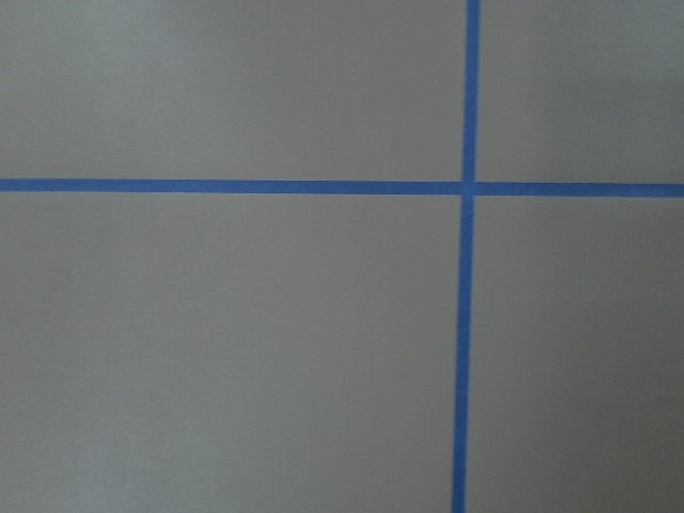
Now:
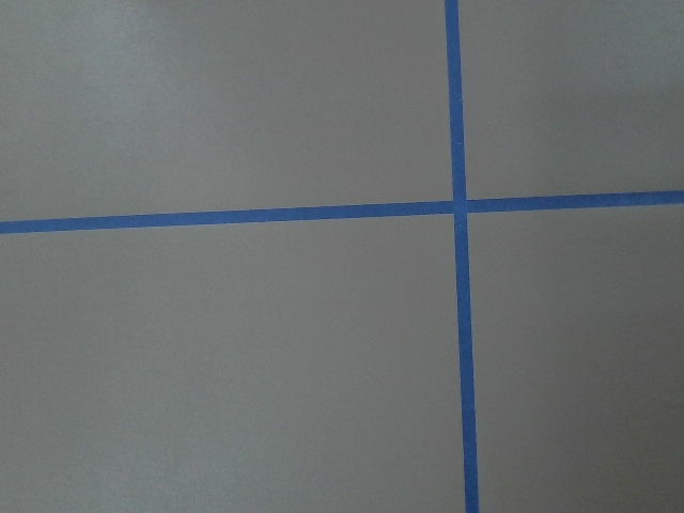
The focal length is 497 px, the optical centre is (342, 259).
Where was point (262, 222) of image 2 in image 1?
[263, 193]
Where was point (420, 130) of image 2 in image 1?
[431, 108]
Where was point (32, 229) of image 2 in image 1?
[20, 187]
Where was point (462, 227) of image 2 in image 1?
[468, 209]
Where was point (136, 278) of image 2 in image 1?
[127, 244]
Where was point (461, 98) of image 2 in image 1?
[474, 78]
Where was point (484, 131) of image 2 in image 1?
[496, 113]
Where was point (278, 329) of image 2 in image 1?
[273, 304]
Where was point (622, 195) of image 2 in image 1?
[631, 186]
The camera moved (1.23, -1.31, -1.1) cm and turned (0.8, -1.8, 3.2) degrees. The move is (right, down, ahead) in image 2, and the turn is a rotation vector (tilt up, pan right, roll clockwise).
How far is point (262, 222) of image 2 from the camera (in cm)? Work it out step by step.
Match in image 1: (263, 193)
Lens distortion: small
With the camera's turn undone = (263, 193) rotated by (-0.8, 1.8, -3.2) degrees = (276, 204)
Parallax in y = 204 - 222 = -18 px
Pixels from centre = 204 - 259 = -55 px
Depth = (focal length * move down - pixels from centre * move ahead) / parallax = (497 * (-1.31) - (-55) * (-1.1)) / (-18) = (-651.07 - 60.5) / (-18) = -711.57 / (-18) = 39.5 cm
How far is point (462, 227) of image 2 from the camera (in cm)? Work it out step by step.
Match in image 1: (468, 209)
Lens distortion: small
With the camera's turn undone = (468, 209) rotated by (-0.8, 1.8, -3.2) degrees = (482, 208)
Parallax in x = 482 - 462 = 20 px
Pixels from centre = 482 - 342 = 140 px
Depth = (focal length * move right - pixels from centre * move ahead) / parallax = (497 * 1.23 - 140 * (-1.1)) / 20 = (611.31 - (-154)) / 20 = 765.31 / 20 = 38.3 cm
